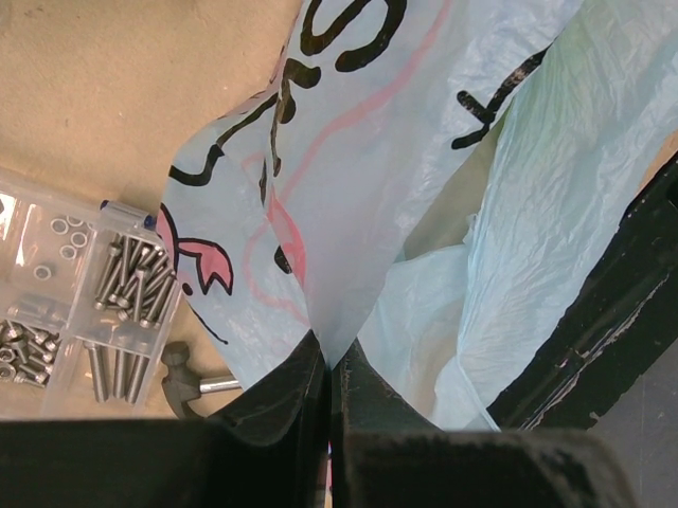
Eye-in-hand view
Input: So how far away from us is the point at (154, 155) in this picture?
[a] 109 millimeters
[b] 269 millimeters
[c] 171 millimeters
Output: b
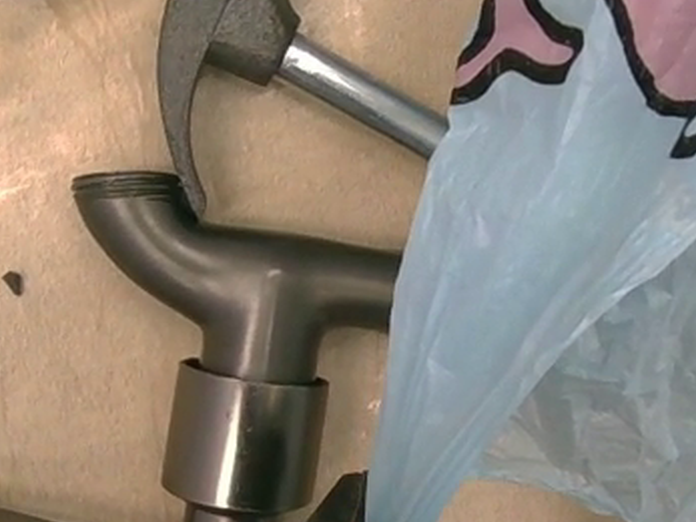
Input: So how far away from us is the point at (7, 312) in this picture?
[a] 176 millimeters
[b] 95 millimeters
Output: a
